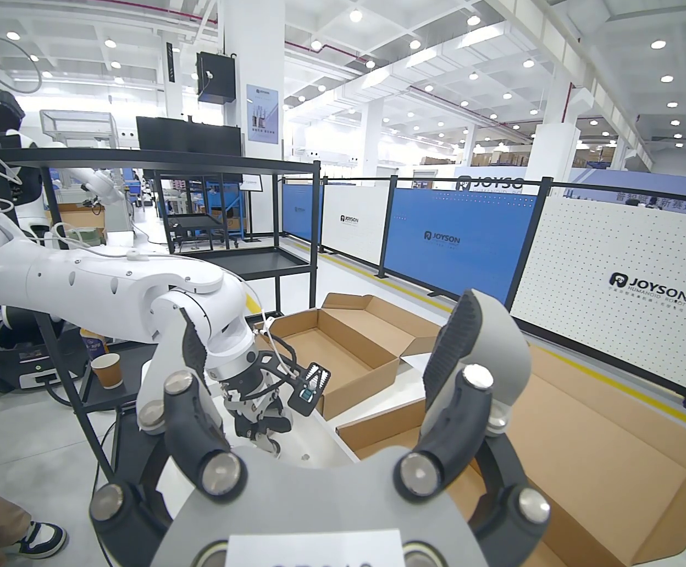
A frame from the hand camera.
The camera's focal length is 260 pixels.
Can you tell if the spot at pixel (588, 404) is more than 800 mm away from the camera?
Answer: no
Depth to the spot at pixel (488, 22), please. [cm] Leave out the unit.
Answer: 281.5
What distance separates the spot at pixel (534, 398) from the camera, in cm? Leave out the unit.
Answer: 43.5
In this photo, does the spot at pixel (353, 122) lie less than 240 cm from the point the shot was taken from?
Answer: no
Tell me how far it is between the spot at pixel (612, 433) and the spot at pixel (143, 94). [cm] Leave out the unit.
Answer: 671.9
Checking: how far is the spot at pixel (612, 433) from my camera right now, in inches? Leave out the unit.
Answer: 14.4
